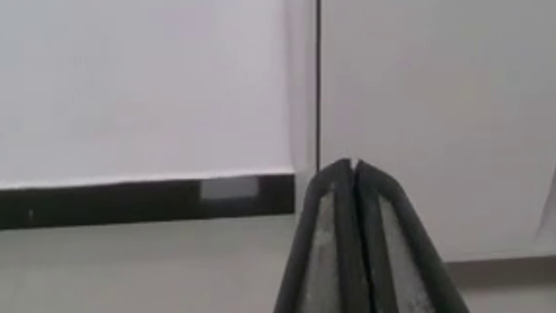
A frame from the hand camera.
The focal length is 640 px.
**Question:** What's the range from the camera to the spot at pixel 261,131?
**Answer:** 74.4 centimetres

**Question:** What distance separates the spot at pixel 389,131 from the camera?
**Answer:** 49.8 centimetres

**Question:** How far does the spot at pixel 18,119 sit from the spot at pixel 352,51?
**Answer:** 42.9 centimetres

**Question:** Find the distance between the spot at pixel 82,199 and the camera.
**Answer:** 76.1 centimetres

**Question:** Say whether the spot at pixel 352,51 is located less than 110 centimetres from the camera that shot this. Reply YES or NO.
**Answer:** YES

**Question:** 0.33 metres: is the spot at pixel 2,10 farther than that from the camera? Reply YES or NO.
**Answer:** YES

